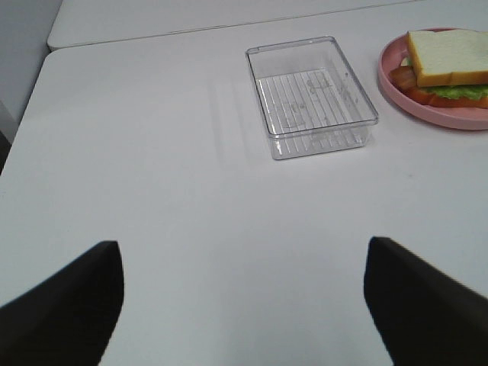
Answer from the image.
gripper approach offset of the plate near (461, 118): 34.8cm
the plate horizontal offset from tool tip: Right by 27.2cm
